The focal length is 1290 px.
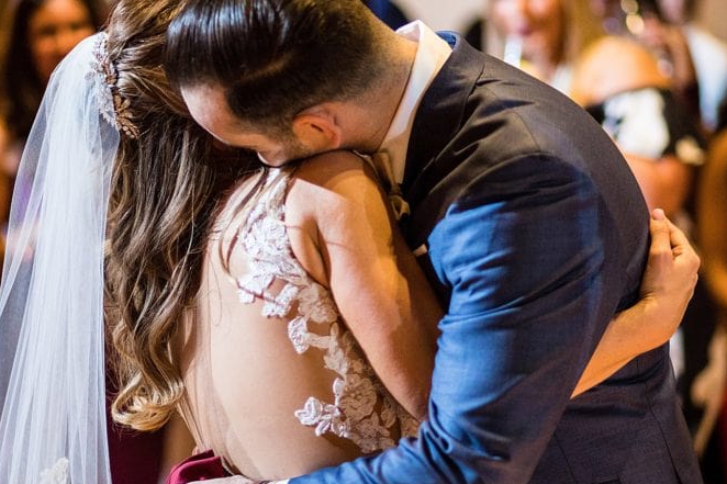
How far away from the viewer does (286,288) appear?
179cm

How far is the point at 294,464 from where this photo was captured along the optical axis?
72.3 inches

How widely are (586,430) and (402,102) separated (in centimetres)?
53

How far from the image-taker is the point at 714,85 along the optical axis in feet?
19.1

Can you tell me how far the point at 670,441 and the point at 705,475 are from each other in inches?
87.9

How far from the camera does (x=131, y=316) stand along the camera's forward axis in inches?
77.7

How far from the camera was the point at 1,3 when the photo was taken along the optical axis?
26.9ft

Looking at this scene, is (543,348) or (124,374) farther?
(124,374)

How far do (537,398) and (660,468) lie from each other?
0.33 metres

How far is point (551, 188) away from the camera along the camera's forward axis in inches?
64.6

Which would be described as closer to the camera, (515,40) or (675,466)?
(675,466)

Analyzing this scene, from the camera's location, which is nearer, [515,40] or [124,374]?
[124,374]

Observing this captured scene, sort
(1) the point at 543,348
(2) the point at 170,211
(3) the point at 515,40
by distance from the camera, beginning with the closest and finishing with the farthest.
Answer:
(1) the point at 543,348, (2) the point at 170,211, (3) the point at 515,40

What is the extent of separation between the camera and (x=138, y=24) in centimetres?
195

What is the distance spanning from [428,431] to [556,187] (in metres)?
0.36

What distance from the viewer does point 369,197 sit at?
1740 millimetres

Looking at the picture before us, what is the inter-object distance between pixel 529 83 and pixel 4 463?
107 centimetres

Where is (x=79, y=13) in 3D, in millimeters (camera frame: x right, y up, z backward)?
(-934, 751, -4232)

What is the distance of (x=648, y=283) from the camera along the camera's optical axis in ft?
6.11

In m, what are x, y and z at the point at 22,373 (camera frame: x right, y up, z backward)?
(-0.57, -0.22, -2.14)

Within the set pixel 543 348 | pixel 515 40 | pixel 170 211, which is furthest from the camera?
pixel 515 40

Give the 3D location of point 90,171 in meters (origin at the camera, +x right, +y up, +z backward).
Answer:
(-0.43, 0.11, -2.03)

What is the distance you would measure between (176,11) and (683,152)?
198 centimetres
